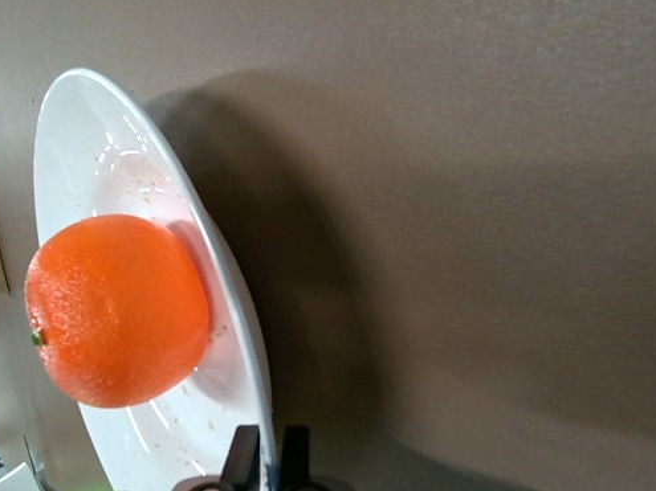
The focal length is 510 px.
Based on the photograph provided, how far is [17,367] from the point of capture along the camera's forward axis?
644 mm

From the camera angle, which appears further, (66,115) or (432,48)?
(66,115)

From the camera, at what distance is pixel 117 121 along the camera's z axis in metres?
0.201

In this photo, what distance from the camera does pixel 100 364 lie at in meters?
0.162

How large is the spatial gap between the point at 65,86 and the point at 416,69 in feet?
0.466

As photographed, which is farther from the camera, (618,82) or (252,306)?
(252,306)

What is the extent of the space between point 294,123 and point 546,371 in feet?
0.315

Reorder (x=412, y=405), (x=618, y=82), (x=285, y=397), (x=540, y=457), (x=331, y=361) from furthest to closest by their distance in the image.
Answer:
(x=285, y=397) → (x=331, y=361) → (x=412, y=405) → (x=540, y=457) → (x=618, y=82)

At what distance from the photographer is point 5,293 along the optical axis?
0.578m

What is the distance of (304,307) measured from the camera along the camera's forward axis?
0.552 feet

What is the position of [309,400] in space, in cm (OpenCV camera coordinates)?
(-0.7, 5.4, 17.6)

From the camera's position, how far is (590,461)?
0.354ft

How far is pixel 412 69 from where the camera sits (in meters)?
0.122

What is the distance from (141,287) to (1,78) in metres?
0.332

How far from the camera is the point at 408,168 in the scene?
128mm

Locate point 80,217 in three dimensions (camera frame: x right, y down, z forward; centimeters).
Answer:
(-12.3, -1.4, 25.1)

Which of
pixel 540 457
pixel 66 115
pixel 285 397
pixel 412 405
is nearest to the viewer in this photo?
pixel 540 457

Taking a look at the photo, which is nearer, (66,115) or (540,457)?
(540,457)

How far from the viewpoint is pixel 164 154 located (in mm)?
135

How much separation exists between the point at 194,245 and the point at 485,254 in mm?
114

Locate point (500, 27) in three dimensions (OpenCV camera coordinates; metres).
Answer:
(0.034, -0.043, 0.105)

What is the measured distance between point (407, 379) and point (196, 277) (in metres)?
0.085

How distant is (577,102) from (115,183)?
0.192 meters
